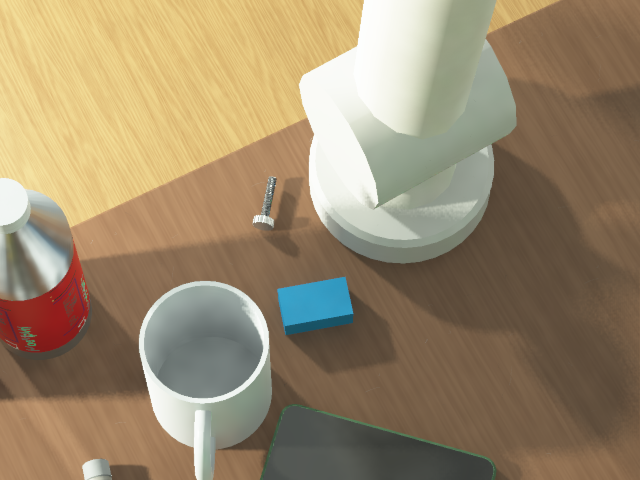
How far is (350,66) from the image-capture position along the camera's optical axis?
1.202 m

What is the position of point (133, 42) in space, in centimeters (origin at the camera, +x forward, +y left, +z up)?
(207.2, 19.7, 20.9)

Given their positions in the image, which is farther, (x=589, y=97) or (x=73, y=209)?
(x=73, y=209)

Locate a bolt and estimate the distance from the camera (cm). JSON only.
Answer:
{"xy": [264, 217], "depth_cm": 131.7}

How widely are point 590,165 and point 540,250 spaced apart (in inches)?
2.89

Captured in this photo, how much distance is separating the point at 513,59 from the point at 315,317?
24.5 cm

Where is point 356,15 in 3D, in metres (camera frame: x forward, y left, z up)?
(2.086, -0.039, 0.239)

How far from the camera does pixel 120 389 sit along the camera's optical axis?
50.56 inches

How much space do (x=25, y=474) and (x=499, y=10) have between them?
993 mm

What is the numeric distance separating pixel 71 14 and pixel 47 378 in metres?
0.868

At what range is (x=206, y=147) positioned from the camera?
79.73 inches

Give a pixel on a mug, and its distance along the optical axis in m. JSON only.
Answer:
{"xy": [207, 362], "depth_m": 1.287}

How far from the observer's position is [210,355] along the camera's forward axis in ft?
4.230

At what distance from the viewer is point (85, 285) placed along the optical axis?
1268 mm

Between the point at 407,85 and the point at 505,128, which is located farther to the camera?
the point at 505,128

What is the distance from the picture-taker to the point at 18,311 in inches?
47.59

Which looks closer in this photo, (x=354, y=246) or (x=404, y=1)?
(x=404, y=1)

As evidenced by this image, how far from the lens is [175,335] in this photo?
4.165 ft

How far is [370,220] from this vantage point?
1.294m
